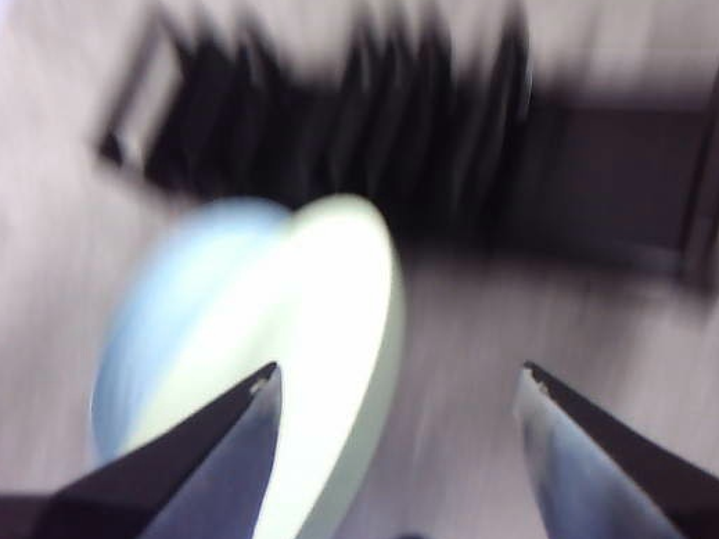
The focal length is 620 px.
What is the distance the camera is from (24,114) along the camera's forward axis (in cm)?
67.3

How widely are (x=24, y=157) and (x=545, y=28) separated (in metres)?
0.519

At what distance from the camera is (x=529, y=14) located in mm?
402

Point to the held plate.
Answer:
[344, 329]

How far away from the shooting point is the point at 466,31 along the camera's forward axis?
424 millimetres

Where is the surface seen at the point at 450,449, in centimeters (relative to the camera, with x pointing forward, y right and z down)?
(33.5, 4.9, 9.7)

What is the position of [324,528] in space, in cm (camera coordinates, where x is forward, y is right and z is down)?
(19.6, -1.0, 8.0)

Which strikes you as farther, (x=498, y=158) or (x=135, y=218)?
(x=135, y=218)

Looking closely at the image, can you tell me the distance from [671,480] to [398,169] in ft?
0.886

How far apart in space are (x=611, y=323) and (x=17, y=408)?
46.0 centimetres

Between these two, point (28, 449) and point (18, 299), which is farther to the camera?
point (18, 299)

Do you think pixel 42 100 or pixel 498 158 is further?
pixel 42 100

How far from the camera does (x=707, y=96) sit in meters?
0.324

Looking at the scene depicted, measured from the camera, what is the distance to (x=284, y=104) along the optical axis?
0.461 meters

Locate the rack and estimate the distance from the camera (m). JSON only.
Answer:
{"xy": [614, 189], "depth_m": 0.331}

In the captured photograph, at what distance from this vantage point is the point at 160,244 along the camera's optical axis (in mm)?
505

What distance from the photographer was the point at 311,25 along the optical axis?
0.502 m

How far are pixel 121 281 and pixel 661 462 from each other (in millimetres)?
484

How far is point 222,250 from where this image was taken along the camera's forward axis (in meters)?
0.451
